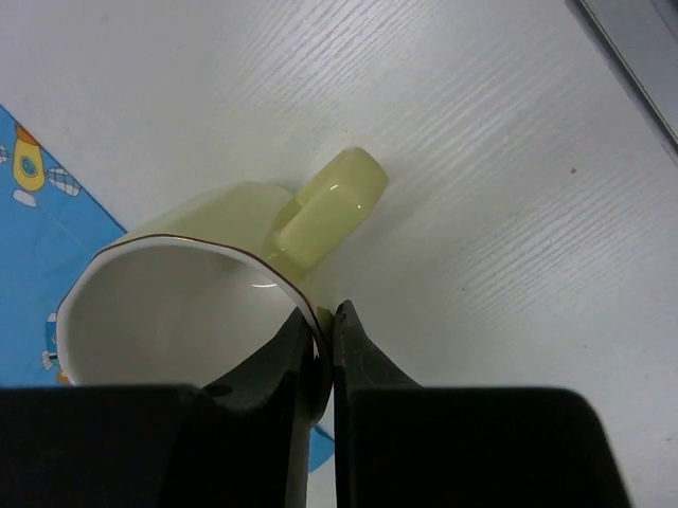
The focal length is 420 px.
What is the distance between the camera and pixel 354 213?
0.417 ft

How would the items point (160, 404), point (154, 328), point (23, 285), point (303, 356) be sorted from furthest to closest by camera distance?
point (23, 285)
point (154, 328)
point (303, 356)
point (160, 404)

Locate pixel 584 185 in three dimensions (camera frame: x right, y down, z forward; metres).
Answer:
(0.115, -0.034, 0.197)

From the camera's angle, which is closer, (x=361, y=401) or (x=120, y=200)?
(x=361, y=401)

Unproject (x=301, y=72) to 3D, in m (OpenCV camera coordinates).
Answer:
(-0.019, -0.088, 0.199)

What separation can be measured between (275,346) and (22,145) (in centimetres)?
22.9

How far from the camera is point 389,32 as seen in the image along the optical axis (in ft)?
0.615

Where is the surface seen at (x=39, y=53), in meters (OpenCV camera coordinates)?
(-0.157, -0.106, 0.216)

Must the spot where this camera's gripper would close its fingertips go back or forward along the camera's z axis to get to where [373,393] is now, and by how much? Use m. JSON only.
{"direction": "back", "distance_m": 0.115}

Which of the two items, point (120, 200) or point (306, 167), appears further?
point (120, 200)

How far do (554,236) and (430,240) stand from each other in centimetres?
6.1

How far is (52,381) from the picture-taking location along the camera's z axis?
0.293m

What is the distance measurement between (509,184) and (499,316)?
0.072 m

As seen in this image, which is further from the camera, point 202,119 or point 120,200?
point 120,200

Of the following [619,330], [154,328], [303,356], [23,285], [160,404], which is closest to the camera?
[160,404]

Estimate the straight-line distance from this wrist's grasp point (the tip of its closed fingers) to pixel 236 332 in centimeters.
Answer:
5.4

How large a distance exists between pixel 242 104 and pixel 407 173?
0.293 feet

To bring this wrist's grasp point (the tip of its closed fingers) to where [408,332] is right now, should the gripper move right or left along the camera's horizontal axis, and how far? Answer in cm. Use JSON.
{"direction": "right", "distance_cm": 4.3}

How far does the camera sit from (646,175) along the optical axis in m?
0.191

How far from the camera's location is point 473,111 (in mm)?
193

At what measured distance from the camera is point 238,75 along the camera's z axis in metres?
0.204

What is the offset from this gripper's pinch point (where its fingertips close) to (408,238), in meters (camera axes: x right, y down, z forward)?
(0.040, -0.029, 0.070)

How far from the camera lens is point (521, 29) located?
17.9 centimetres

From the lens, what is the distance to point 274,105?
0.206m

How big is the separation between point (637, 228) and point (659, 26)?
0.286 ft

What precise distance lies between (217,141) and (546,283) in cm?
18.5

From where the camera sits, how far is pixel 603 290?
21.2 centimetres
